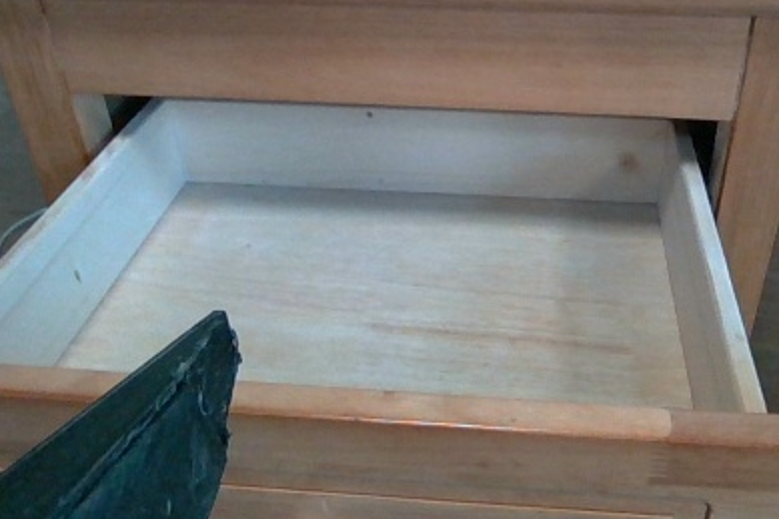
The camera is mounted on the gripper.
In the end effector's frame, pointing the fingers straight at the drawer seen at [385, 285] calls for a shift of 0.067 m to the left and 0.232 m down.
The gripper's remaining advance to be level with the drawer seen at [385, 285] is 0.289 m.
